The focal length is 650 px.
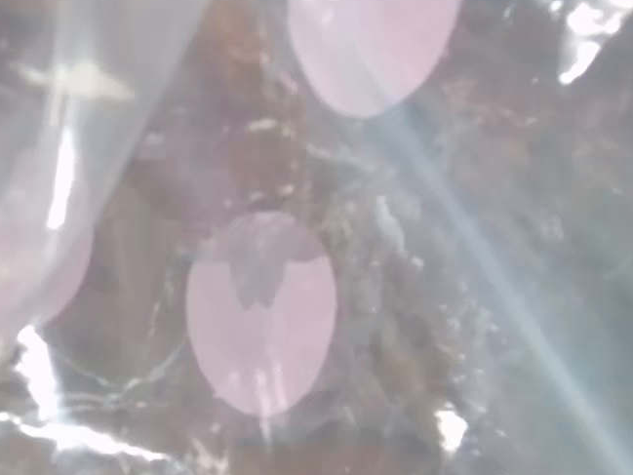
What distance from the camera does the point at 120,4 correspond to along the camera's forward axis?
0.08m

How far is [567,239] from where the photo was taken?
0.488 feet

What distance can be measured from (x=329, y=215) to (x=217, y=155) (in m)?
0.02

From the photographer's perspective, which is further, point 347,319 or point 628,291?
point 628,291

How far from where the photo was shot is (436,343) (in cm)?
12.6

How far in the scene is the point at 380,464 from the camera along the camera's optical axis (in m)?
0.12

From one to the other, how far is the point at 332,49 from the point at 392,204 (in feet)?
0.08

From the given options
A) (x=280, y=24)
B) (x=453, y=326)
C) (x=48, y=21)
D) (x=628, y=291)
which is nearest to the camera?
(x=48, y=21)

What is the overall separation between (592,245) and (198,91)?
0.10 meters

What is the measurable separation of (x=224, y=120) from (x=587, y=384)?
0.350 feet

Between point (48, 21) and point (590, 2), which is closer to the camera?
point (48, 21)

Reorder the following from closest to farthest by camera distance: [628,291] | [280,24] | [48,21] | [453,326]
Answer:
[48,21], [280,24], [453,326], [628,291]

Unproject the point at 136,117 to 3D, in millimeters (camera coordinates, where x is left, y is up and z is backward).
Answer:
(22, 14, -83)

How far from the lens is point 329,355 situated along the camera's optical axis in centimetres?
10.9

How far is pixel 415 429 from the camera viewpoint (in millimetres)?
125

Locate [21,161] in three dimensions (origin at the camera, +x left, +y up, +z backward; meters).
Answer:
(0.034, 0.009, -0.073)

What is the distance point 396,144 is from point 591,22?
0.162 feet

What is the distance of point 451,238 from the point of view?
0.13m

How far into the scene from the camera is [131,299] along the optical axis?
84mm

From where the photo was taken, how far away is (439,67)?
0.12 m

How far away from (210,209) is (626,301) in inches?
4.29

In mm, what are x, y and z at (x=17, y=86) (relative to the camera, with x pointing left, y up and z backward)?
(33, 17, -72)

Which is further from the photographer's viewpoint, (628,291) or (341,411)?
(628,291)
